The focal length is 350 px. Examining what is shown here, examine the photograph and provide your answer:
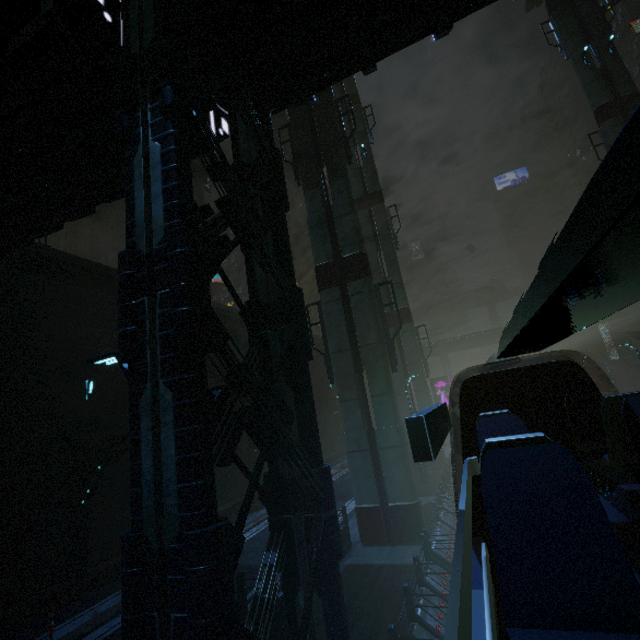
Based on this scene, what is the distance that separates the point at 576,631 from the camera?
4.49 feet

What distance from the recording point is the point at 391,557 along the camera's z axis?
34.7ft

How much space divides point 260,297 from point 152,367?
2940 millimetres

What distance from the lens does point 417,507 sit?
37.4 ft

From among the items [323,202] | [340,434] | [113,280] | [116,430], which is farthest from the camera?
[340,434]

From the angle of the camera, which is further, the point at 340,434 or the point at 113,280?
the point at 340,434

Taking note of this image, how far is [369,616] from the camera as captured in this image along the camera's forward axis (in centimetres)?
786

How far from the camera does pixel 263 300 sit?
6367 millimetres

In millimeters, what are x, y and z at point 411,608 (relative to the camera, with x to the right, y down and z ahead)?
(1620, 5105, 6232)

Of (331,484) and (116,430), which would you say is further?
(116,430)

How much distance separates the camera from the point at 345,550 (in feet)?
37.4

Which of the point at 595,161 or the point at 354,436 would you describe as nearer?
the point at 354,436

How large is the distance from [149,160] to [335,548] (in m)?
5.94

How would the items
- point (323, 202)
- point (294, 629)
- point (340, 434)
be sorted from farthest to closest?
point (340, 434)
point (323, 202)
point (294, 629)

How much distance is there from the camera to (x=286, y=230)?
6.59 metres

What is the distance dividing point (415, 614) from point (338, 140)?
15.6 m

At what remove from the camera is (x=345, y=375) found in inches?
513

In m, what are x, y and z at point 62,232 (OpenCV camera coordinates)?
(-54.40, -18.73, 74.19)

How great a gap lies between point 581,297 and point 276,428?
3715 mm

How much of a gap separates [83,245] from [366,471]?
76.0 metres

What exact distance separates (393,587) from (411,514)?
105 inches

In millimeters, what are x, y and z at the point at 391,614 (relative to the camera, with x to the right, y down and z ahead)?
(1591, 6508, 7803)

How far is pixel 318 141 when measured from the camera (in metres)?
15.3
